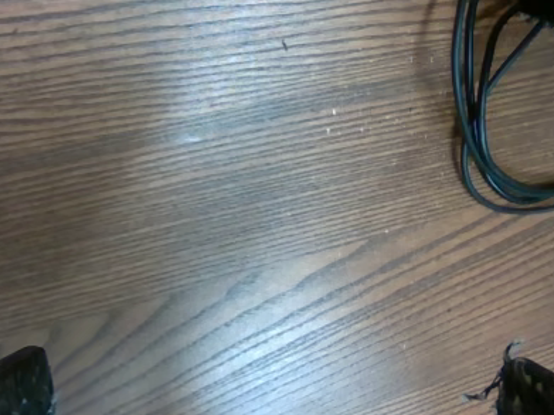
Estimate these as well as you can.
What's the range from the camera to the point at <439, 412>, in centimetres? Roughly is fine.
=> Around 33 cm.
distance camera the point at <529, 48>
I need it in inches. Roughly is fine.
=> Around 11 in.
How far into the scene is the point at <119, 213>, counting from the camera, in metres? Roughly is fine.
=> Around 0.24 m.
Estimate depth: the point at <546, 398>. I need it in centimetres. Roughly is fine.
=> Around 8 cm.
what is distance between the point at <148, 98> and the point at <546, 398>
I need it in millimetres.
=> Around 208 mm.
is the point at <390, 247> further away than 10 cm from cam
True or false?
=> True.
